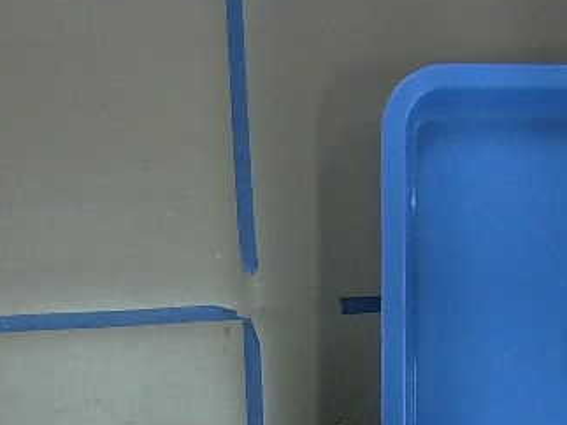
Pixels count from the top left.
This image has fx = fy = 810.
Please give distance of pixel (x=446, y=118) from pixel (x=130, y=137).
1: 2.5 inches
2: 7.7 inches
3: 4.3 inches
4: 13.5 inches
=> 2
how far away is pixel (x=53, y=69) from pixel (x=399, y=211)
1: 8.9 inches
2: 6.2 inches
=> 1
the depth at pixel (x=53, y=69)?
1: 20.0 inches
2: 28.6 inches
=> 1
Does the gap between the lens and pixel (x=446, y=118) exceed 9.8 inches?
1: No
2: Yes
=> 2
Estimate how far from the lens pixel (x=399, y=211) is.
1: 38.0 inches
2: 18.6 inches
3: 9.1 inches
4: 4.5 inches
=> 2
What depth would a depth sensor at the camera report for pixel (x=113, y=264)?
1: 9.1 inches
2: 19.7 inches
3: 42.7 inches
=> 2
